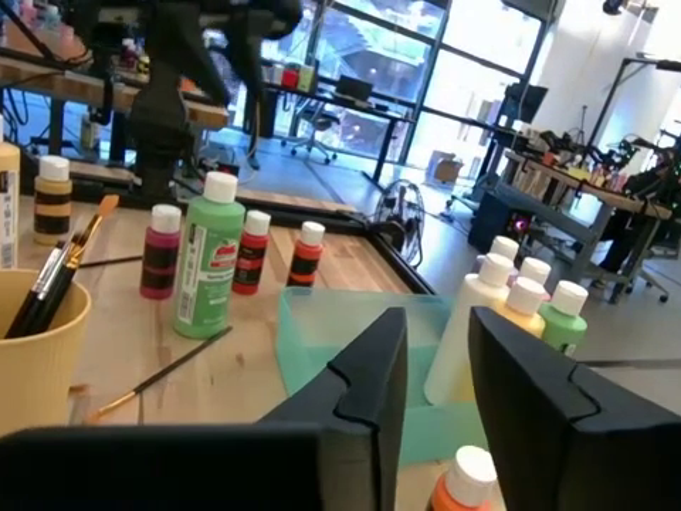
### how far do I still have to push forward to be even with the white cap @ (x=470, y=477)
Answer in cm. Digits only.
10.1

### Where is the white cap @ (x=470, y=477) vertically relative to where my hand is pointing, in the wrist camera image? Answer in cm. Digits only. Count up as positive.
-15.5

### Looking at this frame, should the TCP go left to align with the white cap @ (x=470, y=477)? Answer yes or no.
No.

